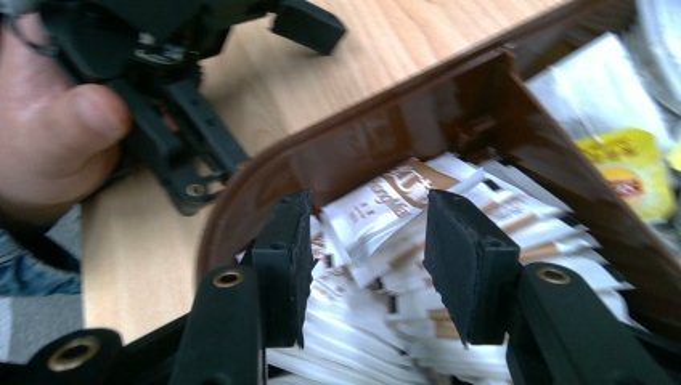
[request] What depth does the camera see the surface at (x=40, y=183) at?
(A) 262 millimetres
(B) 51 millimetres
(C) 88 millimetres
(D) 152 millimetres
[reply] D
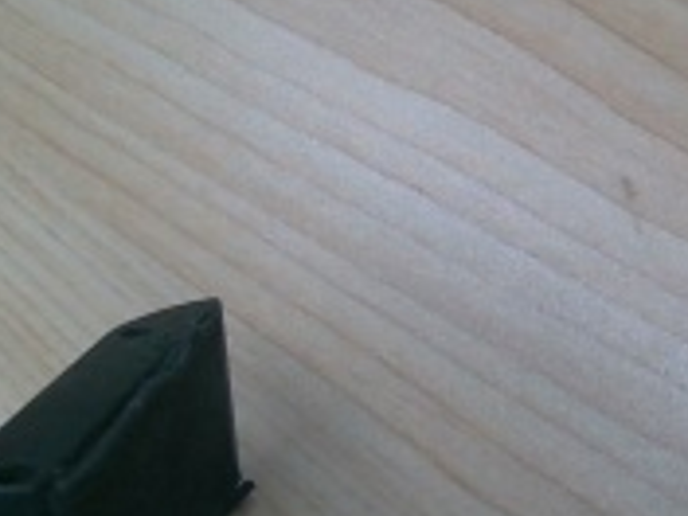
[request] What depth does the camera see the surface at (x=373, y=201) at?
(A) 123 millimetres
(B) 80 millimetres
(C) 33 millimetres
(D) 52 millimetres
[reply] A
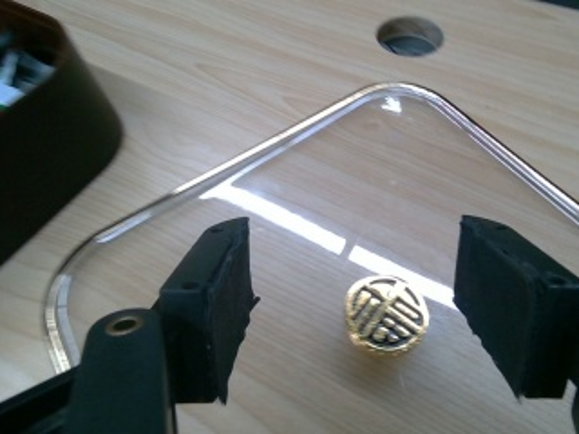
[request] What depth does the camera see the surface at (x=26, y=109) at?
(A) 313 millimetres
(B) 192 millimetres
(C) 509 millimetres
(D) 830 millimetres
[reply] B
